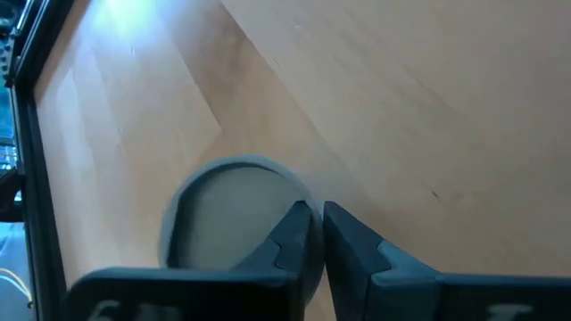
nearer the camera, pixel (102, 266) or pixel (533, 145): pixel (533, 145)
viewer distance to pixel (8, 145): 12.8 in
pixel (135, 13) depth from viewpoint: 8.3 in
distance from camera to pixel (385, 224): 4.2 in
range pixel (344, 146) to pixel (135, 13): 7.7 in
